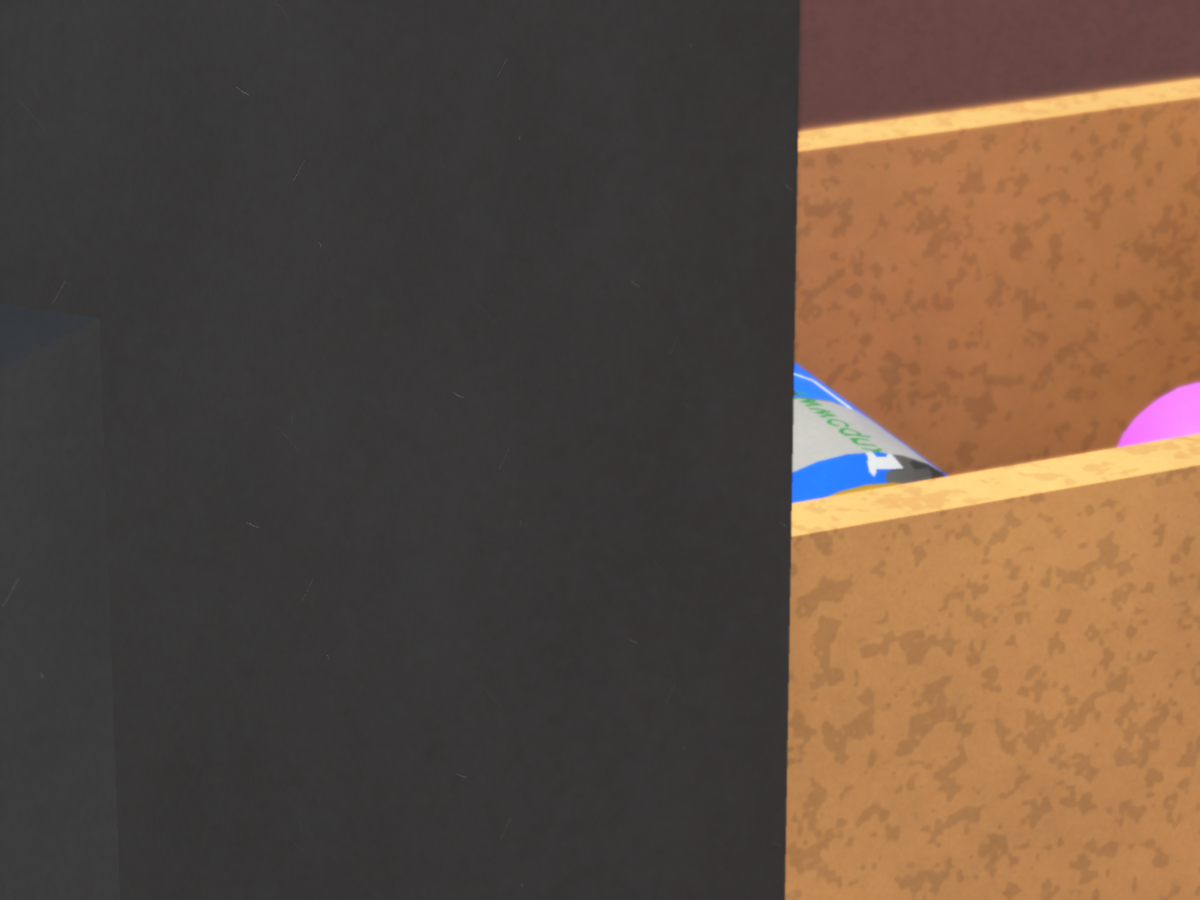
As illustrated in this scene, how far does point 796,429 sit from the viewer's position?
773mm

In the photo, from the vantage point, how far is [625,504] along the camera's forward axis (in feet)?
2.060

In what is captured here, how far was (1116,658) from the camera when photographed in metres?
0.733

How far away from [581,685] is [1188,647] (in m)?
0.150

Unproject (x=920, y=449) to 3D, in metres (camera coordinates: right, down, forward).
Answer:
(0.065, 0.000, 0.933)

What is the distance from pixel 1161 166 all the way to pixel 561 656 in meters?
0.355

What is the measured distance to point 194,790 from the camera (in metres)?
0.529

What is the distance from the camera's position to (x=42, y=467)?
43.7 centimetres

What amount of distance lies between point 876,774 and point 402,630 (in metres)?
0.164

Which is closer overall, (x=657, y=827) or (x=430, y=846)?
(x=430, y=846)

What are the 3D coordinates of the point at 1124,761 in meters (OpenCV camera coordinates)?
(0.084, 0.050, 0.740)

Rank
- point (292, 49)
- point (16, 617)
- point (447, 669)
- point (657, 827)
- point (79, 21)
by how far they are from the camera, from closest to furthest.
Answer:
point (16, 617) < point (79, 21) < point (292, 49) < point (447, 669) < point (657, 827)

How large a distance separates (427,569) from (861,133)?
353 millimetres

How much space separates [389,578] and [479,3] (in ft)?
0.234

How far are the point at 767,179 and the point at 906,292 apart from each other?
0.875 ft

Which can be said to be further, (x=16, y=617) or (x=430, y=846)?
(x=430, y=846)

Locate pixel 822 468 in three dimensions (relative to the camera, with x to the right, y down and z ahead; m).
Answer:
(0.037, 0.003, 0.761)

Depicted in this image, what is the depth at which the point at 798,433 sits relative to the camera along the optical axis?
0.771 meters

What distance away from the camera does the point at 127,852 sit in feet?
1.696

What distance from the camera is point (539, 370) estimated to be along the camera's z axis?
1.957ft

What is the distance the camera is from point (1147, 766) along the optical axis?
29.22 inches

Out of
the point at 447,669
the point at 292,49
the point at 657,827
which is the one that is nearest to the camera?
the point at 292,49
